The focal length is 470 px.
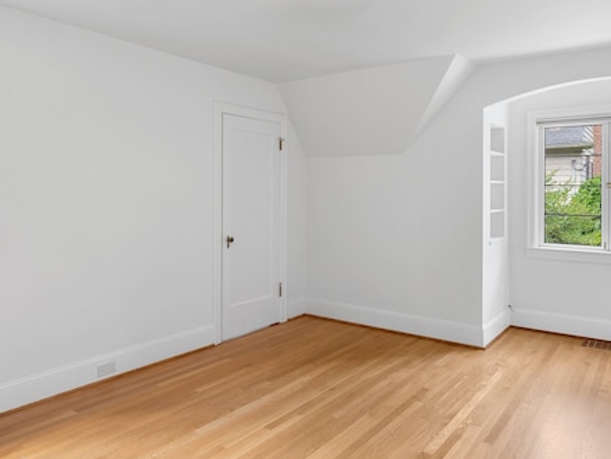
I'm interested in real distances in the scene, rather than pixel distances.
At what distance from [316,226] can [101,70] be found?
2.72 meters

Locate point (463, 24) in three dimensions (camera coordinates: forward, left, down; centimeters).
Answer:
(307, -108, -140)

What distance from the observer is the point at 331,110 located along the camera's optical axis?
471 cm

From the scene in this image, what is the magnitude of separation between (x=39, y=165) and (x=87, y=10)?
1.05m

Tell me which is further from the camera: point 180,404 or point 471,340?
point 471,340

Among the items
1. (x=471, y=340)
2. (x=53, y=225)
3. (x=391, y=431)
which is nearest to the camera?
(x=391, y=431)

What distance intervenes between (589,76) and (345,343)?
3.07 metres

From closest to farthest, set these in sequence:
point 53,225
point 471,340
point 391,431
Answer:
1. point 391,431
2. point 53,225
3. point 471,340

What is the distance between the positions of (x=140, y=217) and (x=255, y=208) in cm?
127

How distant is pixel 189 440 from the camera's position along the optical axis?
9.01 ft

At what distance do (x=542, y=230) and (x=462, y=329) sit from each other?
1.41m

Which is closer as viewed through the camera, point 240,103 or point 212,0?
point 212,0

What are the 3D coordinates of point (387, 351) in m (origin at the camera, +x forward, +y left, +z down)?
(4.17, -0.73, 1.07)

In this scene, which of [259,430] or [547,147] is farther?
[547,147]

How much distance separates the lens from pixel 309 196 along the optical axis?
5429 millimetres

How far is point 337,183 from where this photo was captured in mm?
5161

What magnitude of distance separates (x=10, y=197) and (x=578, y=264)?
4.73 metres

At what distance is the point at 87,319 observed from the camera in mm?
3526

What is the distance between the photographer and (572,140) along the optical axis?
4.46m

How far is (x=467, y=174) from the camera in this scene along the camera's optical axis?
422 centimetres

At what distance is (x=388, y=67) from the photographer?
13.4 feet

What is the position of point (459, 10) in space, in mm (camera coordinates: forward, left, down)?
(2840, -971, -1380)

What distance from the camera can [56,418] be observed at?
3.05 m
